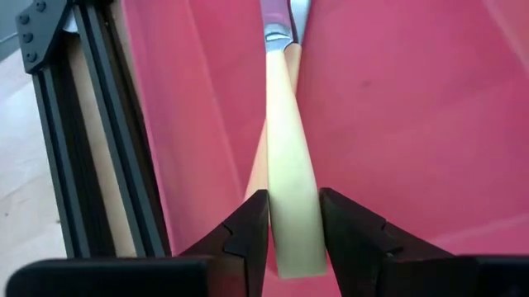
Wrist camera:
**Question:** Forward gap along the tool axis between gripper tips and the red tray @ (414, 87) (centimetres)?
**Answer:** 5.6 centimetres from the fingertips.

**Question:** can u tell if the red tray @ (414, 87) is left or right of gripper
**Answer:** Right, no doubt.

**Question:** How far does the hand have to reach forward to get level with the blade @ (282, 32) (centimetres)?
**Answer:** 5.9 centimetres from the fingertips.

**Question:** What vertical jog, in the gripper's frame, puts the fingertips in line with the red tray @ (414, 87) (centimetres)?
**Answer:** Go 3.8 centimetres up.

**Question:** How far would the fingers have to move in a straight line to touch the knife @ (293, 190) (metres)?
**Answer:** It's 0.011 metres.

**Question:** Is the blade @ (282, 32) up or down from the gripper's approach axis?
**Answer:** The gripper should go up.

